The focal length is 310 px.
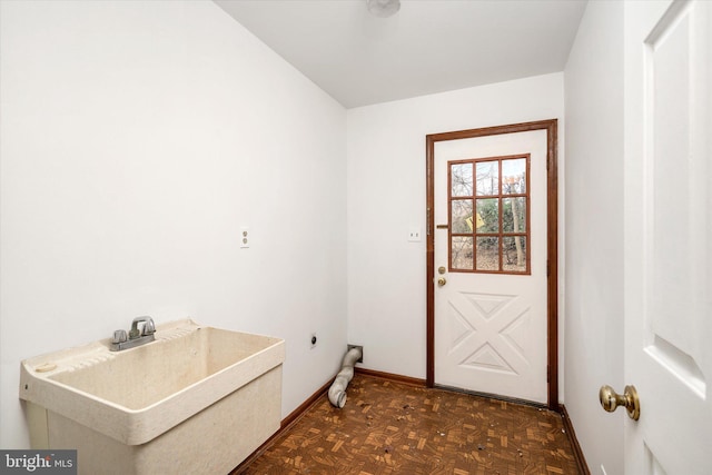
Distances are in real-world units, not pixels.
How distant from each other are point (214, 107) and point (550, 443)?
278 centimetres

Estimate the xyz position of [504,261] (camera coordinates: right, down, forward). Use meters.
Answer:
(1.18, 0.19, 2.48)

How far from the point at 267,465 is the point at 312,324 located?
37.0 inches

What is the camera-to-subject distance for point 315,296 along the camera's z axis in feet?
8.30

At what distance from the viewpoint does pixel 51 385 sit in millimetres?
887

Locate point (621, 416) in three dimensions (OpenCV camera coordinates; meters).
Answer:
(0.99, 0.67, 1.17)

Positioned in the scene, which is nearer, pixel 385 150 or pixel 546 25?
pixel 546 25

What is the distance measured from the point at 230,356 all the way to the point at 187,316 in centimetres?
32

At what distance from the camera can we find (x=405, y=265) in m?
2.79

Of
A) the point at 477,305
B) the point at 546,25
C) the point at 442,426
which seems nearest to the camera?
the point at 546,25

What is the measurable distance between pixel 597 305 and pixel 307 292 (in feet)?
5.88

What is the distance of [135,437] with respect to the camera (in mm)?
736

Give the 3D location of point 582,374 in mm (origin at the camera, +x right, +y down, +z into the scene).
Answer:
(1261, 762, 1745)

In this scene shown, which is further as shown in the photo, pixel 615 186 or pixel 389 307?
pixel 389 307

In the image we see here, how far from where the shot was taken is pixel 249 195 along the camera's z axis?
187 centimetres

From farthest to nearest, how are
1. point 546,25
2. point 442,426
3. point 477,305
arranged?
1. point 477,305
2. point 442,426
3. point 546,25

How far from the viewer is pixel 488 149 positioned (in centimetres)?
252

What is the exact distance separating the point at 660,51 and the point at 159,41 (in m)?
1.71

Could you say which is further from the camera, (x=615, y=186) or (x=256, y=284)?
(x=256, y=284)

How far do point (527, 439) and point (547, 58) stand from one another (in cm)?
251

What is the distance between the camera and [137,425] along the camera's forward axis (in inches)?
29.0

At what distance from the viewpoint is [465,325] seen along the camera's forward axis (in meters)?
2.59

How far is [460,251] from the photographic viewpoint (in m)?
2.61
